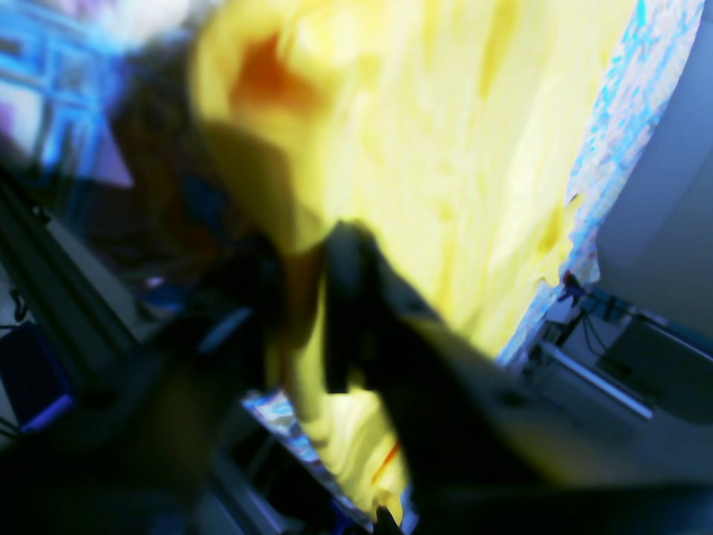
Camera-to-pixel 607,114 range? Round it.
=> roughly 43 cm
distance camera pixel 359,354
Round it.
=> roughly 10 cm
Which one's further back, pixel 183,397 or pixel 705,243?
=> pixel 705,243
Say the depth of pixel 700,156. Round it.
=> roughly 74 cm
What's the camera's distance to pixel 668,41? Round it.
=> roughly 50 cm
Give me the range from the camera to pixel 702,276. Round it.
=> roughly 88 cm
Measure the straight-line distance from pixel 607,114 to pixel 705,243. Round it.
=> roughly 59 cm
